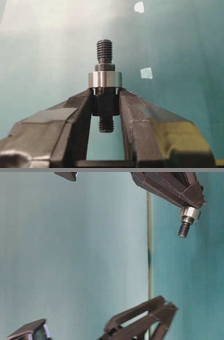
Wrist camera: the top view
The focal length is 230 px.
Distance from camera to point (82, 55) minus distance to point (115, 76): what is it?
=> 98 millimetres more distance.
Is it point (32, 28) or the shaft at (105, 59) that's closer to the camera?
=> Looks like the shaft at (105, 59).
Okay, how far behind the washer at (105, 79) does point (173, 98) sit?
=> 66 millimetres.
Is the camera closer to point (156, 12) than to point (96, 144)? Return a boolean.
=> false
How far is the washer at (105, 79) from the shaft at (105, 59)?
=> Straight line: 15 millimetres.
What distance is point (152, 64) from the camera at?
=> Approximately 240 millimetres.
